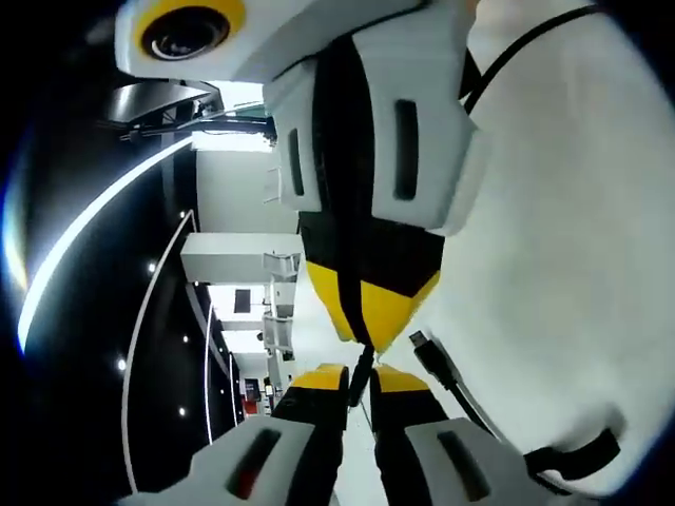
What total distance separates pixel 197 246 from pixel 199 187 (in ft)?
4.770

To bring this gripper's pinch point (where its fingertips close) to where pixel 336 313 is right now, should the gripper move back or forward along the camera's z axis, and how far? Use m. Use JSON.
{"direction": "back", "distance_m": 0.027}

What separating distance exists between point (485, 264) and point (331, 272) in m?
0.099

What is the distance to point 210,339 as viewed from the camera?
463.1 centimetres

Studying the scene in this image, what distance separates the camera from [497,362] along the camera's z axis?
108 mm

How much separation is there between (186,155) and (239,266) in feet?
8.672

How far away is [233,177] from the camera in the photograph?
401.3 centimetres

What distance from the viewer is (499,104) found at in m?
0.097

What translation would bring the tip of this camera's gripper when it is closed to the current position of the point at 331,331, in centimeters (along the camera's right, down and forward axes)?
(-4.4, 9.0, 28.7)

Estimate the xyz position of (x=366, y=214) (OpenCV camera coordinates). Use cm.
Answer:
(0.3, -1.4, 6.9)

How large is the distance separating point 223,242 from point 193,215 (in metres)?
1.339

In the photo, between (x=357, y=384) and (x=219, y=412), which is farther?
(x=219, y=412)

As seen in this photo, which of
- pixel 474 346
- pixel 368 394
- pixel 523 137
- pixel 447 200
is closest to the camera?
pixel 447 200

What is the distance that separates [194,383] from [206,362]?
0.687 m

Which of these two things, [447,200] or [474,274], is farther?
[474,274]

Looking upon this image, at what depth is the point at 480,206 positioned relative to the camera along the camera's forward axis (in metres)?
0.126

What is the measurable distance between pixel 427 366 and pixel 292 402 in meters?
0.123

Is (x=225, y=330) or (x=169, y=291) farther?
(x=225, y=330)

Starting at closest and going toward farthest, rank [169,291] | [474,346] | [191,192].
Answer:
[474,346], [169,291], [191,192]

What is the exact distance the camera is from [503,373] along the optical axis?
0.102m

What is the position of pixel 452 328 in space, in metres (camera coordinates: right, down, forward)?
(0.071, 0.051, 0.147)

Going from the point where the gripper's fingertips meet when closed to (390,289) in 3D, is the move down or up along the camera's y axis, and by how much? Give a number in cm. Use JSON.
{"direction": "up", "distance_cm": 4.0}

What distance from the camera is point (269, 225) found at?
5.039 meters

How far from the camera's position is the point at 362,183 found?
68 mm

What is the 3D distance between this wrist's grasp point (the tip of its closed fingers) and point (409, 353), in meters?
0.095

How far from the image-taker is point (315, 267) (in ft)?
0.308

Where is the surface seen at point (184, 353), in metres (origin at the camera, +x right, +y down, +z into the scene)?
(-3.581, 1.982, 3.286)
